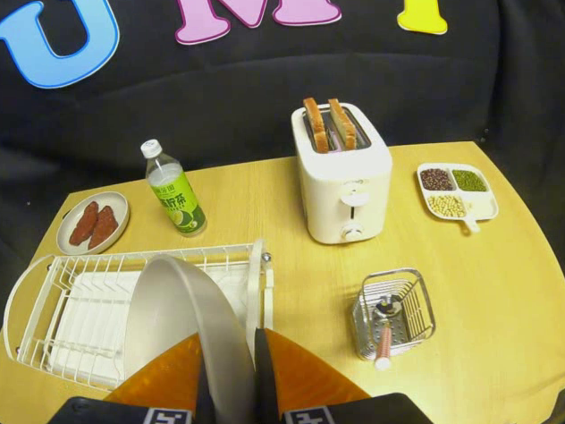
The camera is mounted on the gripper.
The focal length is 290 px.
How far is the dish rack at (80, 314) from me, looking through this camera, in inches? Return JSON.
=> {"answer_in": 15.0}
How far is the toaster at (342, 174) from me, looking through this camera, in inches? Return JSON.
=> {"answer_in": 14.0}
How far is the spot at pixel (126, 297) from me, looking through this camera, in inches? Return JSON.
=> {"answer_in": 15.9}
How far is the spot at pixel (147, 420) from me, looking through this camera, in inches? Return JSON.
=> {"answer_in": 2.1}
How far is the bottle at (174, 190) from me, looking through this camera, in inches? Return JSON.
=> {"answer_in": 16.6}
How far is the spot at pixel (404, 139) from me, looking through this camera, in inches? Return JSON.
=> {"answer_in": 29.7}
